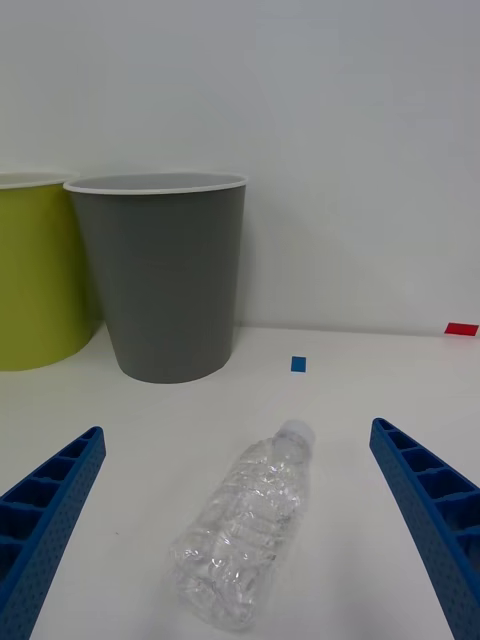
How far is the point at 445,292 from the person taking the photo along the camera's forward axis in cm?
57.5

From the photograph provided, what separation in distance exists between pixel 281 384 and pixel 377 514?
7.66 inches

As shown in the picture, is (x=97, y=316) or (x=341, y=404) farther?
(x=97, y=316)

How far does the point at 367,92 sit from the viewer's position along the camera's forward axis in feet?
1.58

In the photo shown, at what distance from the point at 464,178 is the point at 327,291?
23.1 centimetres

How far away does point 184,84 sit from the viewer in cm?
50.0

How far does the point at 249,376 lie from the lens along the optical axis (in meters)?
0.50

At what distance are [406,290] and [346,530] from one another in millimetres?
387

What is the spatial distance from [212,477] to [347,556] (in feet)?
0.42

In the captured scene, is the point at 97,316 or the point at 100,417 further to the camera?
the point at 97,316

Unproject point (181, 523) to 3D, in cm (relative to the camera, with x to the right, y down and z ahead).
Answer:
(-4.3, 15.9, 31.0)

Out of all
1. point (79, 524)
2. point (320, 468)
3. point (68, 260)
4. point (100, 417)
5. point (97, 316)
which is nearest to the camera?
point (79, 524)

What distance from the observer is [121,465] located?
1.196ft

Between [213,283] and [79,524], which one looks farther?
[213,283]

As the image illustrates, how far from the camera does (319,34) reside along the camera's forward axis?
461 mm

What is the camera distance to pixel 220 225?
411 mm

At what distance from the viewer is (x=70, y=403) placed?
449 mm

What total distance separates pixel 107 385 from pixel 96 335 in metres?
0.14

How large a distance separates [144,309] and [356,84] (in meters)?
0.38

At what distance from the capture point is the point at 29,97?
1.735 feet

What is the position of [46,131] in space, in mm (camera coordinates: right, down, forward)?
(-266, -269, 546)

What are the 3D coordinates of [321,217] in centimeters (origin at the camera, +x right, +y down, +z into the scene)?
(12.0, -14.8, 55.2)

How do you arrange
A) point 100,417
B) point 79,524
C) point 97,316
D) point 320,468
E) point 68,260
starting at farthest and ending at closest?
1. point 97,316
2. point 68,260
3. point 100,417
4. point 320,468
5. point 79,524
